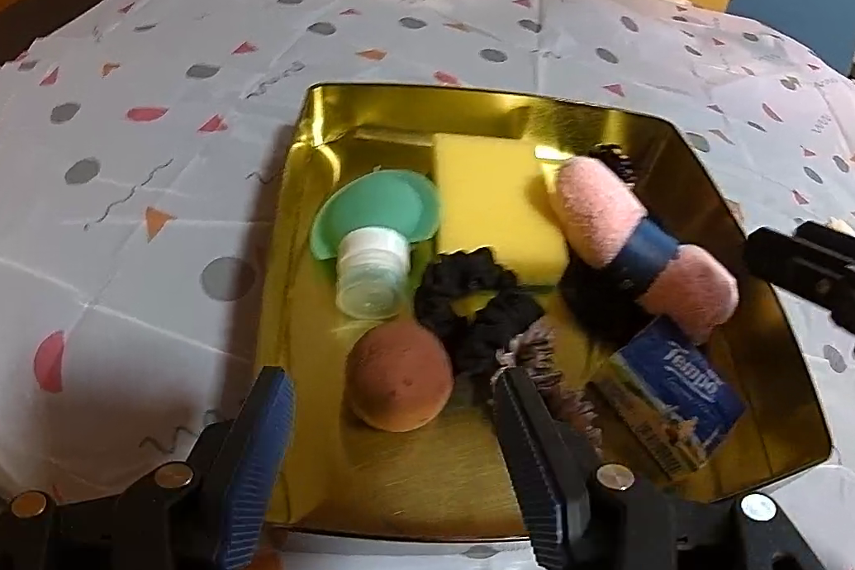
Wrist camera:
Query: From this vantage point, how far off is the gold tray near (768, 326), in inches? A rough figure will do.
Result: Approximately 9in.
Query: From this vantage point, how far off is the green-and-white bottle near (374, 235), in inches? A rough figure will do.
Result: Approximately 10in.
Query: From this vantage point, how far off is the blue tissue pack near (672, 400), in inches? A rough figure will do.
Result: Approximately 8in.
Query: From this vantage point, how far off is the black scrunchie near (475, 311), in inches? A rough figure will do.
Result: Approximately 9in.
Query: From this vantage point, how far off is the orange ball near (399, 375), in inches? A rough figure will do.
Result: Approximately 7in.
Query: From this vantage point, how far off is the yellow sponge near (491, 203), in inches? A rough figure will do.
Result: Approximately 11in.
